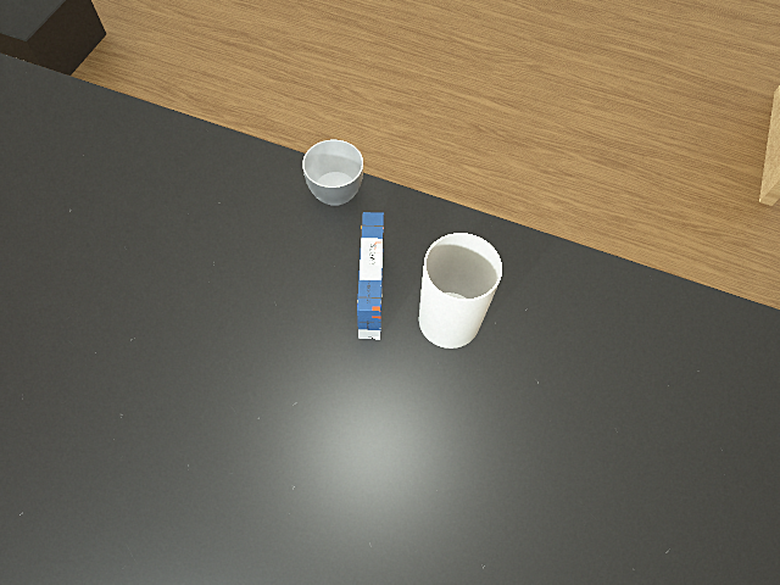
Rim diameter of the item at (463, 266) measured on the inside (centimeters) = 8
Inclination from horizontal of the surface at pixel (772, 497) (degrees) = 0
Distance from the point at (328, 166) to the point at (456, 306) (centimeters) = 34
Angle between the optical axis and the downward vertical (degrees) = 27
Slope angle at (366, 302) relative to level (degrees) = 0
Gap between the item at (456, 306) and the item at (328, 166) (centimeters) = 17
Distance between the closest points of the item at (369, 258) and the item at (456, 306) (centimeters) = 5
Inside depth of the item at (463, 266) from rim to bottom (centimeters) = 13
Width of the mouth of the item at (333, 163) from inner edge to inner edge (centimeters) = 8
